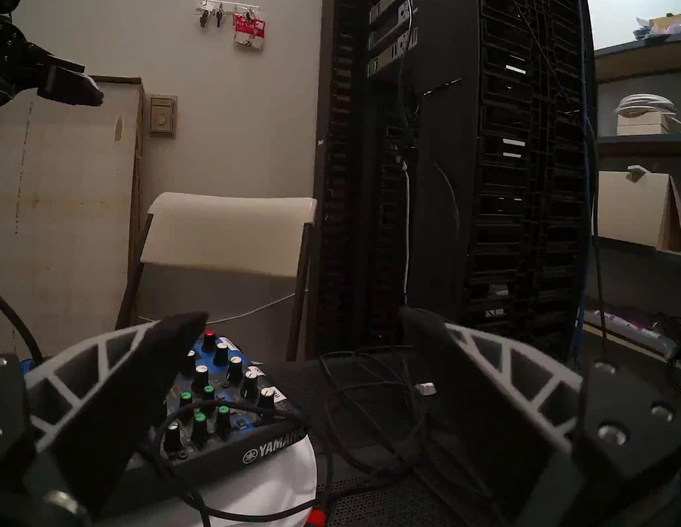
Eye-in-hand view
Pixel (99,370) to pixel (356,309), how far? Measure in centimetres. 111.9 cm.
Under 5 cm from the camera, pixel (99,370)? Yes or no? No.
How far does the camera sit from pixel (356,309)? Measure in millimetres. 1170 mm.
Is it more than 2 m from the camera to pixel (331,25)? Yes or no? No.
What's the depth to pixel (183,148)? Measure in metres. 0.979 m.
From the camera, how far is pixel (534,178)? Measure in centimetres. 50.1 cm.
